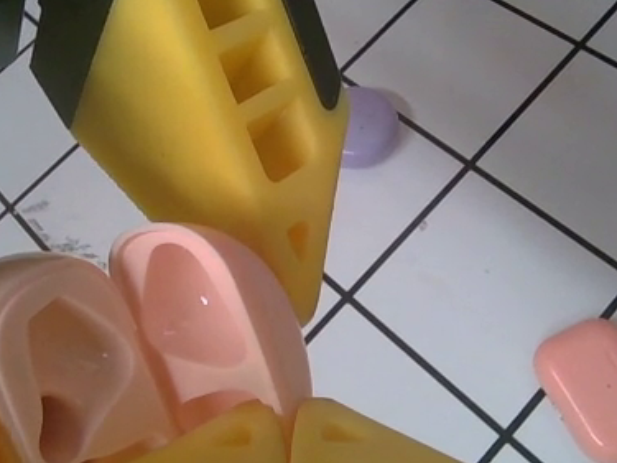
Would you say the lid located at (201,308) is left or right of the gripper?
Going by the photo, left.

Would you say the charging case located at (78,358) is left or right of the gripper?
Going by the photo, left.

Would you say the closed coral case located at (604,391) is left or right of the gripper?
Going by the photo, right.

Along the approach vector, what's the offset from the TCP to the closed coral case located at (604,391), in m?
Approximately 0.145 m.

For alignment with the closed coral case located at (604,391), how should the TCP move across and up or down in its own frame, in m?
Move the gripper 0.140 m right and 0.126 m down.

